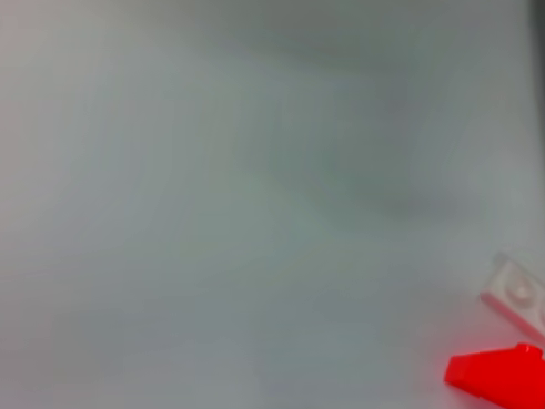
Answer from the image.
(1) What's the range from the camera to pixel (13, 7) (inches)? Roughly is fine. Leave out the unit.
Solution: 10
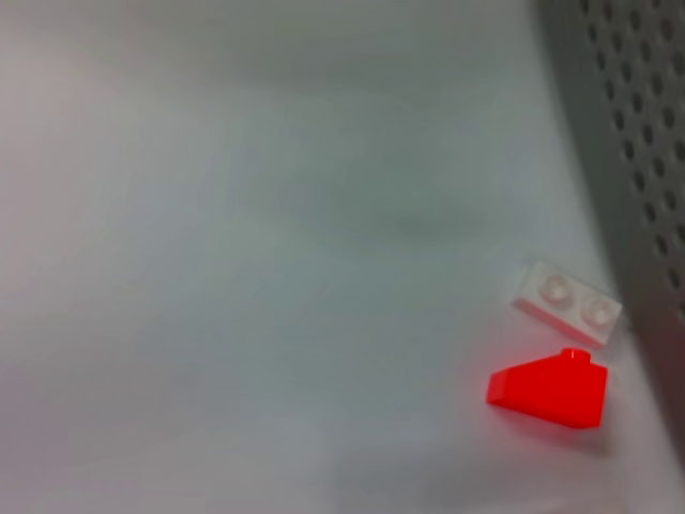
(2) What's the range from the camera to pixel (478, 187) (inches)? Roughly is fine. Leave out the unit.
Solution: 9
